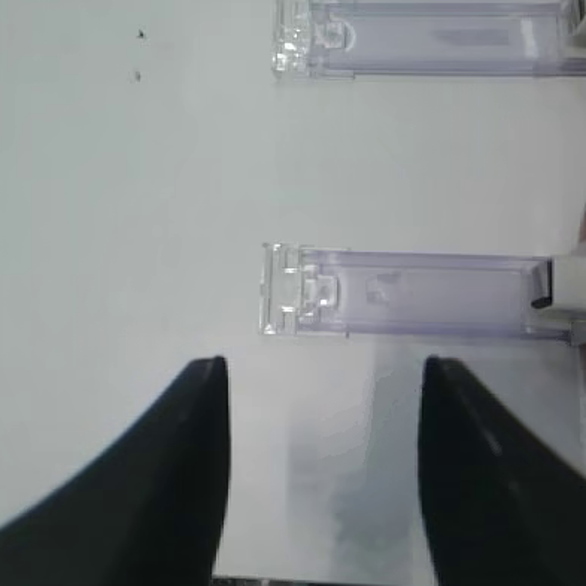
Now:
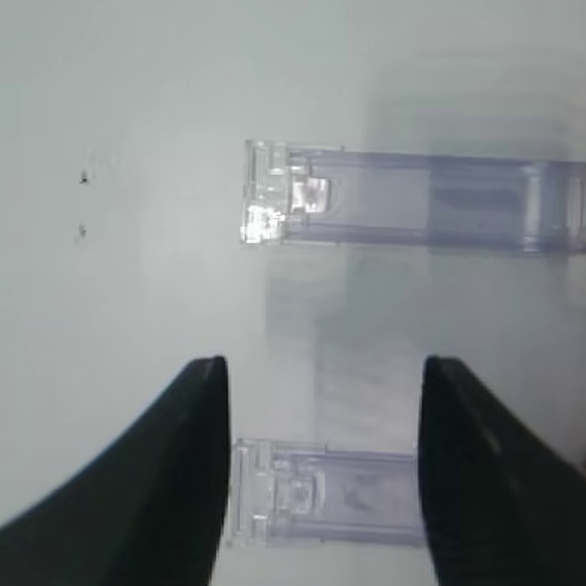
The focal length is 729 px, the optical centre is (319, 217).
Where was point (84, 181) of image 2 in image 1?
[137, 37]
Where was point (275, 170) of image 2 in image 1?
[299, 16]
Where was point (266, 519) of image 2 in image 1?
[294, 312]
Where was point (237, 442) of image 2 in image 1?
[268, 244]
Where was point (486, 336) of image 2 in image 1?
[487, 147]
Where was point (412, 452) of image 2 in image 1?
[426, 250]
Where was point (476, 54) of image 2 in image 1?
out of view
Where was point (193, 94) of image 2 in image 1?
out of view
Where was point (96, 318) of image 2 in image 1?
[145, 140]
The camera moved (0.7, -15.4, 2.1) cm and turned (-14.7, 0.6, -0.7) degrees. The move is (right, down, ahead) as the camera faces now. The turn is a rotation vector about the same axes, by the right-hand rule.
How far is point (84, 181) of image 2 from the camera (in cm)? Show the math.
In image 1: (137, 37)
Lens distortion: small
Without the rotation = (137, 37) rotated by (14.7, -0.6, 0.7) degrees = (113, -183)
Parallax in y = -183 - 181 = -364 px
Pixels from centre = -183 - 217 = -400 px
Depth = (focal length * move down - pixels from centre * move ahead) / parallax = (729 * (-15.4) - (-400) * 2.1) / (-364) = (-11226.6 - (-840)) / (-364) = -10386.6 / (-364) = 28.5 cm
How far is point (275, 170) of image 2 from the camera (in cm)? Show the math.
In image 1: (299, 16)
Lens distortion: small
Without the rotation = (299, 16) rotated by (14.7, -0.6, 0.7) degrees = (293, -206)
Parallax in y = -206 - 170 = -376 px
Pixels from centre = -206 - 217 = -423 px
Depth = (focal length * move down - pixels from centre * move ahead) / parallax = (729 * (-15.4) - (-423) * 2.1) / (-376) = (-11226.6 - (-888.3)) / (-376) = -10338.3 / (-376) = 27.5 cm
